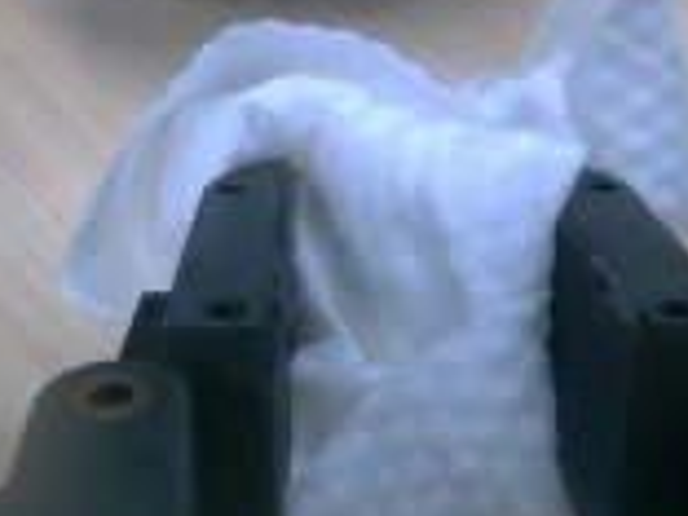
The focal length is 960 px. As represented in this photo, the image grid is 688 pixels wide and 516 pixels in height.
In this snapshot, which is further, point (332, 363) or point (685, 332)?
point (332, 363)

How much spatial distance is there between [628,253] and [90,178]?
0.08 m

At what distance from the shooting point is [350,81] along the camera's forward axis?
10.0 cm

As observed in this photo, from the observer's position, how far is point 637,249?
77 mm

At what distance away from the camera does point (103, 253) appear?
104 mm

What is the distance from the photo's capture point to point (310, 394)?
87mm

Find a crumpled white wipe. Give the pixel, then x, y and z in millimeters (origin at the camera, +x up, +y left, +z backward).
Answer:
(430, 205), at (5, -8, -85)

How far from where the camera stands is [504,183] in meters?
0.09

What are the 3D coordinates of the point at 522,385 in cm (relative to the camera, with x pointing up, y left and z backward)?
(-1.1, -1.5, -8.3)

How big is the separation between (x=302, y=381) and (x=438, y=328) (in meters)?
0.01

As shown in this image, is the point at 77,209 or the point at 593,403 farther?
the point at 77,209

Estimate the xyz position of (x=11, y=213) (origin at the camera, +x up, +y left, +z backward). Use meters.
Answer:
(0.006, 0.045, -0.128)

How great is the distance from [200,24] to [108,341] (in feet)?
0.17

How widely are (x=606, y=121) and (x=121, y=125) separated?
0.07m

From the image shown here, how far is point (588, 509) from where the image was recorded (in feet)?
0.25

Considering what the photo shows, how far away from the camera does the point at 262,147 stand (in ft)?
0.31

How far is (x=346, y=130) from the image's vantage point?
0.09 metres

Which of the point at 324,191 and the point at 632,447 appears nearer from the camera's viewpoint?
the point at 632,447
